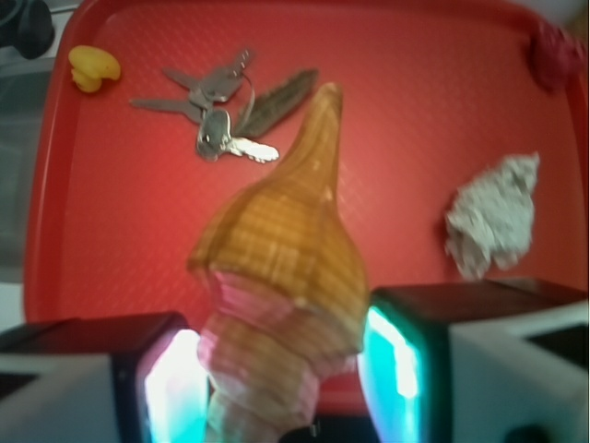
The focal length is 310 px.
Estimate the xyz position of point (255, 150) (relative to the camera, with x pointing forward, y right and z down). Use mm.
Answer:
(211, -17, -52)

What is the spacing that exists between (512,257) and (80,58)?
1.038 ft

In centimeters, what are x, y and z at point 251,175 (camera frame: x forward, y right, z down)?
(21.0, -2.0, -3.5)

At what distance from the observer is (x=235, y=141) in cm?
21.2

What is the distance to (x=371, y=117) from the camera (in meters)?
0.216

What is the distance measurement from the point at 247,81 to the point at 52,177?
15.3 centimetres

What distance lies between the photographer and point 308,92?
0.217m

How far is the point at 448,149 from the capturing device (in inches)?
8.36

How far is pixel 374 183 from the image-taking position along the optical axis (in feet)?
0.688

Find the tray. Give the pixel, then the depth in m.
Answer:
(121, 240), 0.205 m

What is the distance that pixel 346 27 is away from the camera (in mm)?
226

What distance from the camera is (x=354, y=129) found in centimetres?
21.5

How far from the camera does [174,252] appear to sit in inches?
8.03

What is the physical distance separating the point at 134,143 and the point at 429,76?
0.731ft

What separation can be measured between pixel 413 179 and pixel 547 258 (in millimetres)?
113
